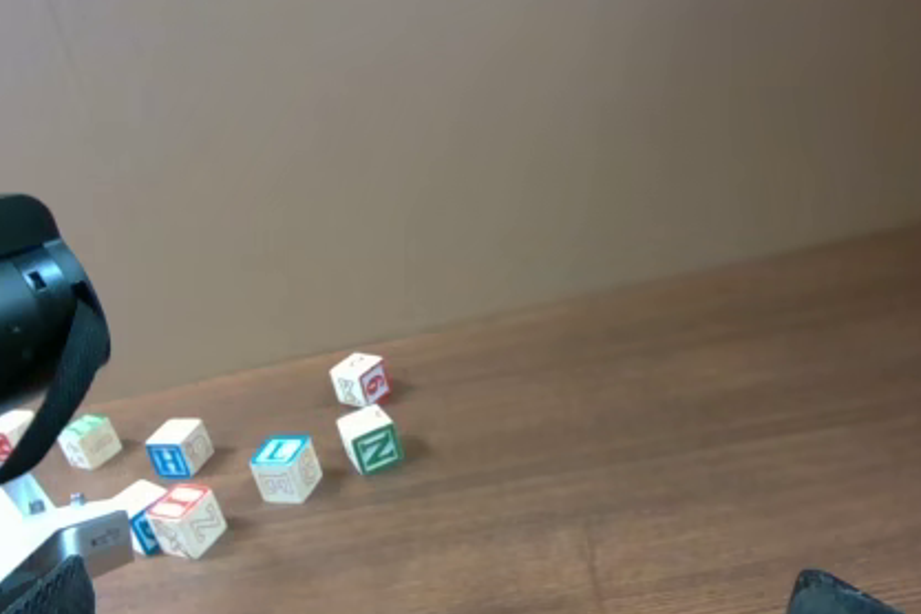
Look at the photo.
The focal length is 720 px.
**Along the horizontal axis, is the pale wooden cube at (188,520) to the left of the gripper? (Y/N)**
Y

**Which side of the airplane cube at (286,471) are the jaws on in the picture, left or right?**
Right

